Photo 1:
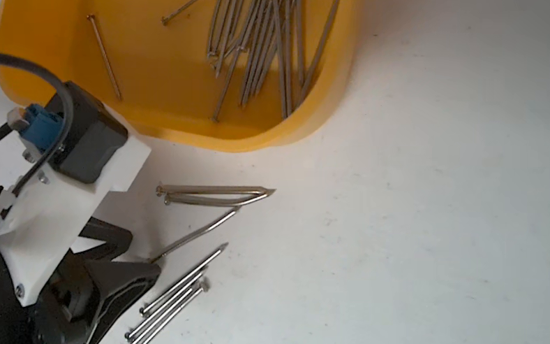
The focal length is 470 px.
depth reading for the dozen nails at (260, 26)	296 millimetres
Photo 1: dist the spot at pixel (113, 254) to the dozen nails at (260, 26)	162 millimetres
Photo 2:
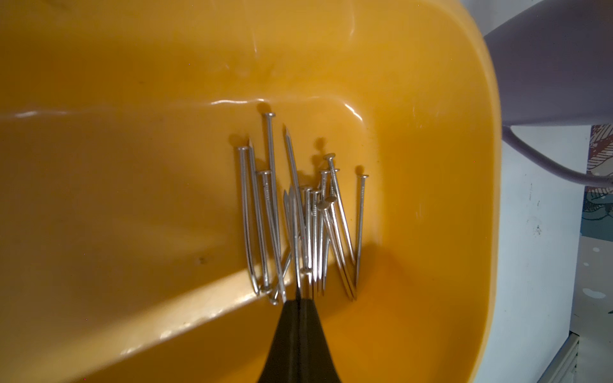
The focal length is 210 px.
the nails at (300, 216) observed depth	120 millimetres
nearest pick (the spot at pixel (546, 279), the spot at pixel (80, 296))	The spot at pixel (80, 296)
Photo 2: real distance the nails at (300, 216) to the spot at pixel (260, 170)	33 millimetres
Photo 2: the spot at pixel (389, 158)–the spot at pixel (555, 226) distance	399 millimetres
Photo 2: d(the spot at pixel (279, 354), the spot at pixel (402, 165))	106 millimetres
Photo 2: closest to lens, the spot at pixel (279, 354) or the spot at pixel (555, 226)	The spot at pixel (279, 354)
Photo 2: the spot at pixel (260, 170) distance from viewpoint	109 millimetres
